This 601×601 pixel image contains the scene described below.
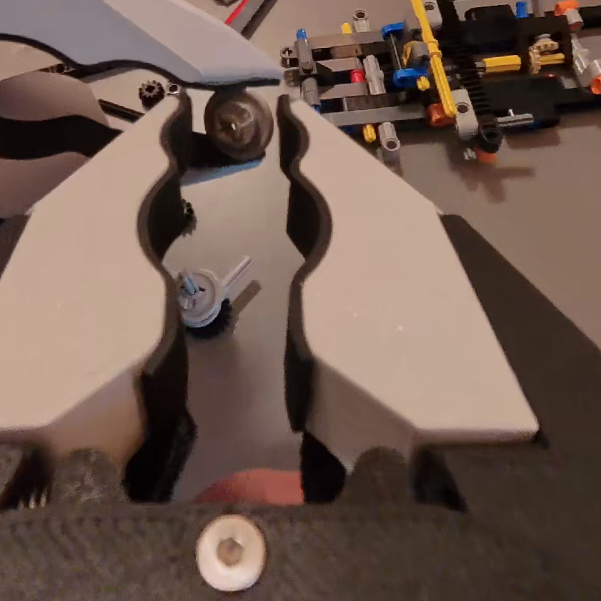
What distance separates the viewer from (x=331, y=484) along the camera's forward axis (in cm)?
23.0

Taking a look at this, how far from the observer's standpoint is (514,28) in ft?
0.877

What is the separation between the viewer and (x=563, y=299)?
248mm

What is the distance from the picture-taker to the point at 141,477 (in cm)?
22.8

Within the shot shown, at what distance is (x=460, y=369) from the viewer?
3.01 inches

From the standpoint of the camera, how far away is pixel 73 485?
62mm
